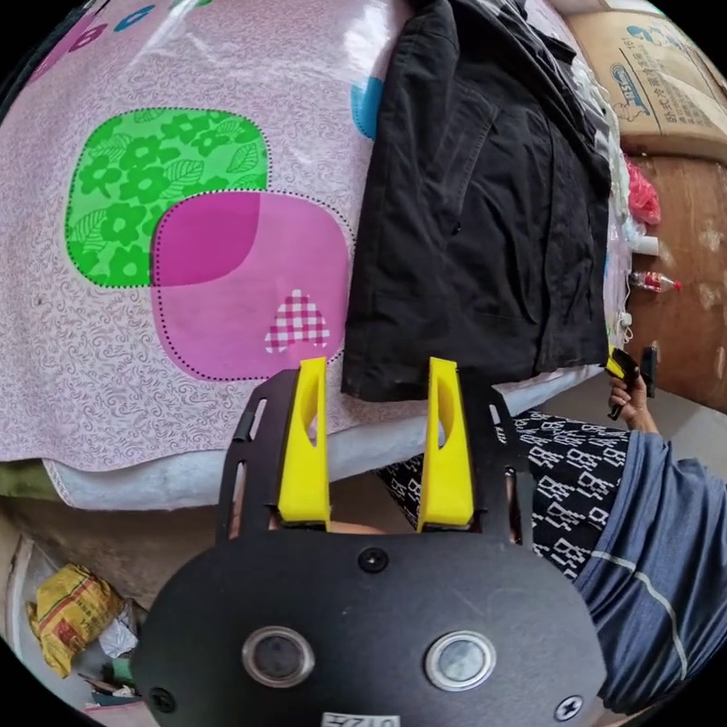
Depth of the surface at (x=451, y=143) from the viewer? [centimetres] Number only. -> 18.2
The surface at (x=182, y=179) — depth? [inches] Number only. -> 4.4
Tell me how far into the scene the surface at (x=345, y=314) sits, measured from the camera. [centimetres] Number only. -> 18.3
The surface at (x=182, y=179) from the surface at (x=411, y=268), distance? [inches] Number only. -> 6.6
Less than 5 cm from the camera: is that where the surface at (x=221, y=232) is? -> no
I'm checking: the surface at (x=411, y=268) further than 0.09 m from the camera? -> yes
